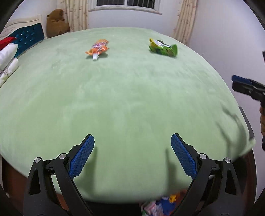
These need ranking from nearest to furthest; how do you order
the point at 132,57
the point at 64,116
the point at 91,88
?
the point at 64,116, the point at 91,88, the point at 132,57

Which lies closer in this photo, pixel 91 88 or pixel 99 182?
pixel 99 182

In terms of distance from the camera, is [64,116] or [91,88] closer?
[64,116]

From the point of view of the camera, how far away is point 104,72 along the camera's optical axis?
0.798 ft

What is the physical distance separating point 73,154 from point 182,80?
284 mm

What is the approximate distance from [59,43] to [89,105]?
0.890 metres

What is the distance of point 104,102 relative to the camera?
17.5 centimetres

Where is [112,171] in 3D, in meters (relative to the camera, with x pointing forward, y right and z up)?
(0.108, -0.025, -0.079)

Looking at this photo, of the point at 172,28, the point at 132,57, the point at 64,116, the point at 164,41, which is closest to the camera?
the point at 64,116

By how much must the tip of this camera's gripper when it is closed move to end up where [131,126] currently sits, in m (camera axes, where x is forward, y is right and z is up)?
(0.018, -0.003, 0.008)

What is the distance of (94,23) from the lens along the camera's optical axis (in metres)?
1.474

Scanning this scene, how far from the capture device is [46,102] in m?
0.163

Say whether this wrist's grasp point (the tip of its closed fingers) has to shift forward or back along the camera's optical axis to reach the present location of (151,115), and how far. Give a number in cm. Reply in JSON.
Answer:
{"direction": "forward", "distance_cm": 3.3}

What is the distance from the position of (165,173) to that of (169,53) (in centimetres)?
43.6

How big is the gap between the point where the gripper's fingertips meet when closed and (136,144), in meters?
0.015

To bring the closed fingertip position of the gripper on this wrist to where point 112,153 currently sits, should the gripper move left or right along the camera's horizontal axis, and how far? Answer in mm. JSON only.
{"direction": "left", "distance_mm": 26}

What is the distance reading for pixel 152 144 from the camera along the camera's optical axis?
13.3cm

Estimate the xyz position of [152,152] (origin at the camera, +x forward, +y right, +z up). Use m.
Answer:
(0.126, 0.027, -0.059)

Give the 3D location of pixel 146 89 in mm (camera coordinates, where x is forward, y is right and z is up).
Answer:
(206, 26, 38)

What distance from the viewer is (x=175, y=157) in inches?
4.87

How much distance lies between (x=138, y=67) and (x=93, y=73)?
4.93 inches

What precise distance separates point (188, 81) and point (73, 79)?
303 mm

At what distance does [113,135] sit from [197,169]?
0.111 m

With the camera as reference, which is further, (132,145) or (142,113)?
(142,113)

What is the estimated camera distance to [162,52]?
38.5 cm

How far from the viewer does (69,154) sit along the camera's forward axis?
0.070 m

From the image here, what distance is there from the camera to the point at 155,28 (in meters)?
1.683
